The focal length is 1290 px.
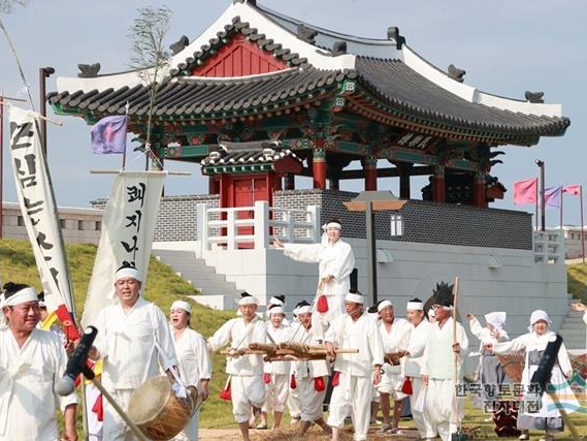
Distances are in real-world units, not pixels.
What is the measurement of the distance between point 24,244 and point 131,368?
14.2 m

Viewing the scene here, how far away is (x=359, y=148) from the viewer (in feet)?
88.9

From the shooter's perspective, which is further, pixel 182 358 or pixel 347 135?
pixel 347 135

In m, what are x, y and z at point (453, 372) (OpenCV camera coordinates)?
(1.76, 1.67, 14.24)

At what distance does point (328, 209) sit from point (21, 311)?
16481 mm

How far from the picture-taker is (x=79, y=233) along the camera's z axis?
2755cm

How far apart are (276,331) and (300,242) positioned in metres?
7.50

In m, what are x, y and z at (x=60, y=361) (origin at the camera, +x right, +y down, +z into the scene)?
(-1.61, 0.97, 8.91)

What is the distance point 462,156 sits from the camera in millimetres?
30982

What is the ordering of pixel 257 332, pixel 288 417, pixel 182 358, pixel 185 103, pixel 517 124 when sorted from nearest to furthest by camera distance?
pixel 182 358 < pixel 257 332 < pixel 288 417 < pixel 185 103 < pixel 517 124

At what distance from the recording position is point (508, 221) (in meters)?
31.3

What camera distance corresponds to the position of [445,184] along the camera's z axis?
31.7 m

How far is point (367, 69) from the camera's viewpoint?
102 feet

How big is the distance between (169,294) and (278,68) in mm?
6825

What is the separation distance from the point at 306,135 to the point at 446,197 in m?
7.60

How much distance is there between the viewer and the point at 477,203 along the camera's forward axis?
103ft

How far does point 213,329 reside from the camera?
20646 mm

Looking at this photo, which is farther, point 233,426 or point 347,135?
point 347,135

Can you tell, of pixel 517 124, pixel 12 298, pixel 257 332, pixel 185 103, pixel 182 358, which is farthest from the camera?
pixel 517 124

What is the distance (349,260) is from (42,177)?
4.66 metres

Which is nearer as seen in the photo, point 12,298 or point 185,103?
point 12,298

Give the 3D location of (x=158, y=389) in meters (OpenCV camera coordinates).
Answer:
(-0.96, 1.20, 9.17)

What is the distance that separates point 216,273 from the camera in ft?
79.5
